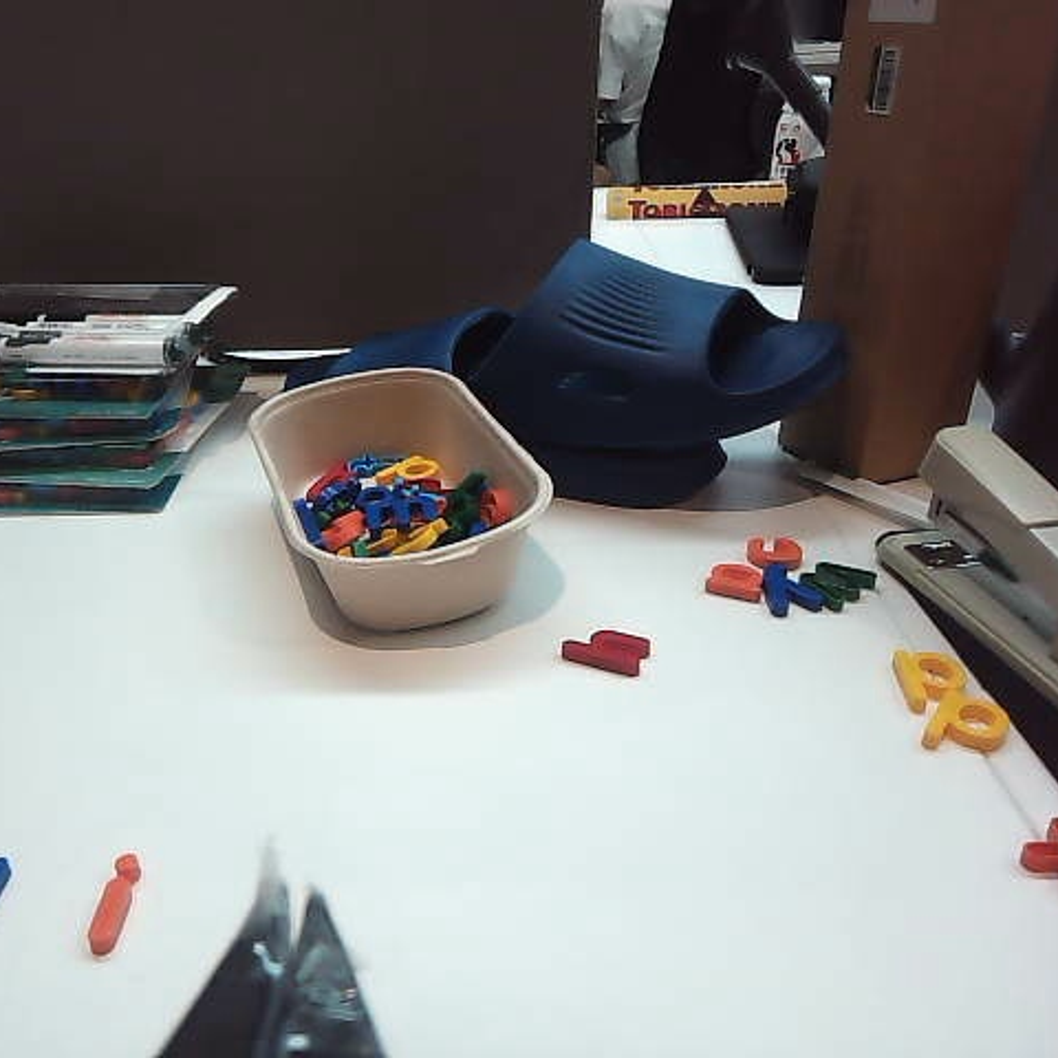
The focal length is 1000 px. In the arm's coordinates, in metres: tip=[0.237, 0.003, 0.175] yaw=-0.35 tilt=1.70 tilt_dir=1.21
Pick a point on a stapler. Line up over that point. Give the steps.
Stapler: at (995, 563)
Spot straight below the gripper: below the image
Error right in the image ≈ 0.252 m
Error up in the image ≈ 0.315 m
Image right, in the arm's axes = (cos(yaw), sin(yaw)) = (cos(-0.35), sin(-0.35)) = (0.939, -0.343)
Image up, in the arm's axes = (-sin(yaw), cos(yaw)) = (0.343, 0.939)
Move = error right * image right + error up * image up = 0.252 * (0.939, -0.343) + 0.315 * (0.343, 0.939) = (0.345, 0.209) m
New position = tip + move = (0.237, 0.003) + (0.345, 0.209) = (0.582, 0.212) m
Length of the move = sqrt(0.345^2 + 0.209^2) = 0.403 m
Lined up before the move (within 0.02 m)? 0.403 >= 0.02, so no
